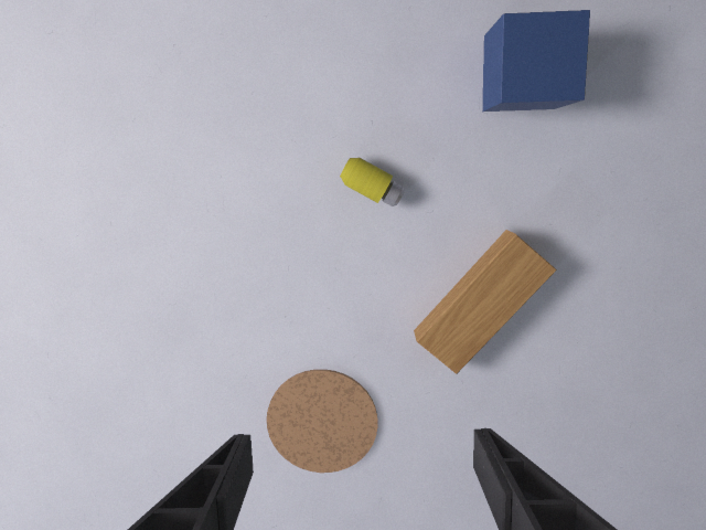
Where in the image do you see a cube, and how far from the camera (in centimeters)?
[535, 61], 32.1 centimeters

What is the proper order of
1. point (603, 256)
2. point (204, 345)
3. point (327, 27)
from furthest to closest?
point (204, 345) → point (603, 256) → point (327, 27)

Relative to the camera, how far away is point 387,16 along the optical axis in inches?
14.57

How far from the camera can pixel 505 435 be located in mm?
438

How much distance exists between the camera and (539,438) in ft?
1.44

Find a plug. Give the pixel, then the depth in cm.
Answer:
(371,181), 37.2 cm

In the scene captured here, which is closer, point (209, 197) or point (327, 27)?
point (327, 27)

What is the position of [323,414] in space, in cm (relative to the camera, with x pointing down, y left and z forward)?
(13.6, 2.7, 43.6)

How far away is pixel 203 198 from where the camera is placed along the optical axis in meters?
0.40

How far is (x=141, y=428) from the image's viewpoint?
45.1cm

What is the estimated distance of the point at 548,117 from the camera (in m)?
0.38

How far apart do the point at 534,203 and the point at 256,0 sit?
27.3cm

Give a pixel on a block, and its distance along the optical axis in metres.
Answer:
[483, 300], 0.383 metres

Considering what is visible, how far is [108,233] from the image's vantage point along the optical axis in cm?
41.3

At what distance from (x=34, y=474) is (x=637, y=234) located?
0.59m

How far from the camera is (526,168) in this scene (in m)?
0.39

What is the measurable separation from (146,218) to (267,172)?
0.11m

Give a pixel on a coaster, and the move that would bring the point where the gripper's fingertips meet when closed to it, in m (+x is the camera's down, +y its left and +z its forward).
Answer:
(322,421), offset (0.085, 0.031, 0.289)

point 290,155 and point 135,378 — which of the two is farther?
point 135,378

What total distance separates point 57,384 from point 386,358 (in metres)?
0.30

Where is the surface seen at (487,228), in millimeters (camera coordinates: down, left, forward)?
(-31, -112, 400)
